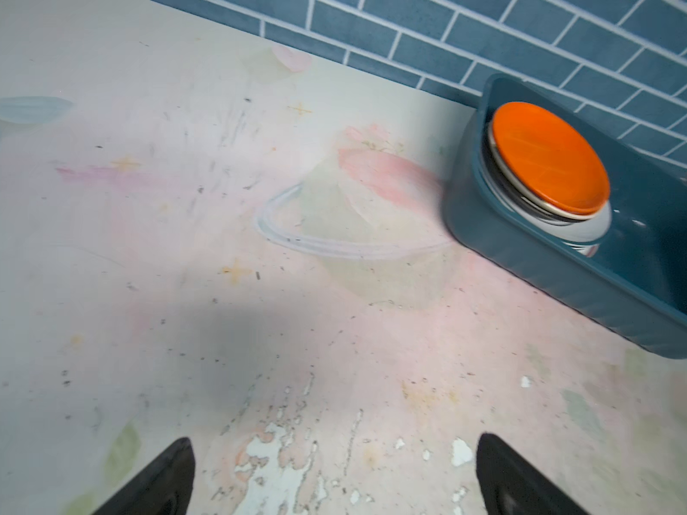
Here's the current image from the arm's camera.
estimated 3D distance, point <452, 69> to point <565, 429>: 469 millimeters
estimated 3D distance, point <546, 216> to point <312, 360>: 273 millimeters
estimated 3D distance, point <338, 357> to point <66, 222>: 235 millimeters
point <312, 360> depth estimate: 224 millimeters
deeper object, point <66, 222> vs point <368, 46>: point <368, 46>
